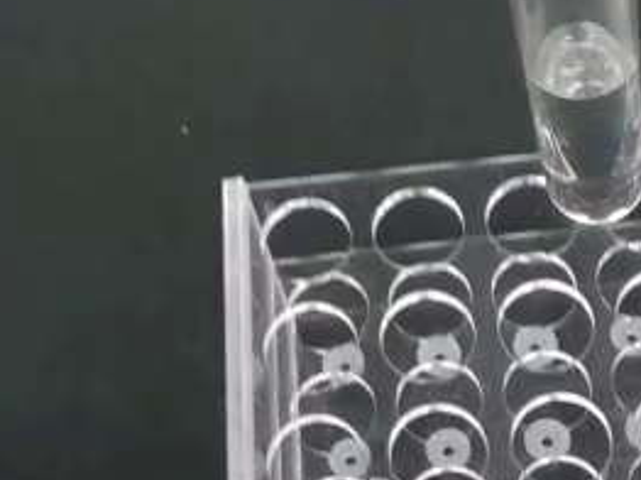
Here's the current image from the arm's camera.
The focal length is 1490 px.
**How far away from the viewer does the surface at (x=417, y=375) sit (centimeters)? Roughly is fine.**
That's 37 centimeters.

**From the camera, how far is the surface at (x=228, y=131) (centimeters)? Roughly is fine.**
Looks like 41 centimeters.

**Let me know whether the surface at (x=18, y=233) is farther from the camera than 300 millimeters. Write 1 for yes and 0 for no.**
1

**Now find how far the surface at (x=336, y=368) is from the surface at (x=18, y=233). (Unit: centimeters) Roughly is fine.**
About 10 centimeters, straight-line.

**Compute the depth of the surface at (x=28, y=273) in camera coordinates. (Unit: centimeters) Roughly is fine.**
Looks like 40 centimeters.

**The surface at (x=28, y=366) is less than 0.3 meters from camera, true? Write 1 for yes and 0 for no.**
0

